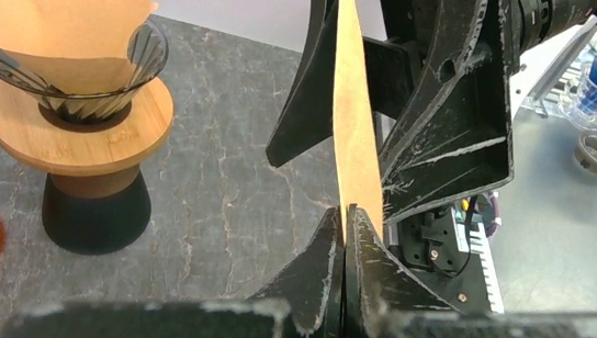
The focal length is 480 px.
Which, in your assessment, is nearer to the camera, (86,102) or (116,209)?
(86,102)

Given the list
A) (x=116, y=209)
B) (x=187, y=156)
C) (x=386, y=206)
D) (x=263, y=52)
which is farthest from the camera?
(x=263, y=52)

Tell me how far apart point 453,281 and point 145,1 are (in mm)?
399

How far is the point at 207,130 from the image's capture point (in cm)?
57.4

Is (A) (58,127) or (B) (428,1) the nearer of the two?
(B) (428,1)

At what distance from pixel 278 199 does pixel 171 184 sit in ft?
0.367

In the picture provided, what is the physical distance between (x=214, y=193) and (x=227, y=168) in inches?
1.52

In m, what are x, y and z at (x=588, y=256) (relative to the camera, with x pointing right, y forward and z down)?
(0.376, 0.576, 0.114)

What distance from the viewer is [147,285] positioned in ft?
1.430

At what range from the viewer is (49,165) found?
326 millimetres

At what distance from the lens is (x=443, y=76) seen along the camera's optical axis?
0.620 feet

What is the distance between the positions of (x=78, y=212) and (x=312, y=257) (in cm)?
35.8

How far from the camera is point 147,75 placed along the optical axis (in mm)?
313

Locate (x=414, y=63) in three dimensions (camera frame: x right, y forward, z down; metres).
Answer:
(0.062, 0.248, -0.057)

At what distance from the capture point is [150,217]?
0.481m

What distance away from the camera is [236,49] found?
688 mm

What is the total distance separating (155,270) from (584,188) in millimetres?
600

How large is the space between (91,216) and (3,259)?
0.083 metres

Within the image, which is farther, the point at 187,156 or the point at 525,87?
the point at 187,156

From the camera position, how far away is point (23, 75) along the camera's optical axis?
284 millimetres

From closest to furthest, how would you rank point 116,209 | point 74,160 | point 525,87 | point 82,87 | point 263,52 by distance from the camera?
point 82,87
point 74,160
point 116,209
point 525,87
point 263,52

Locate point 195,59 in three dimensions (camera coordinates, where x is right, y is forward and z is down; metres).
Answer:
(-0.135, 0.652, -0.147)

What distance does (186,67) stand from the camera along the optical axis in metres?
0.638
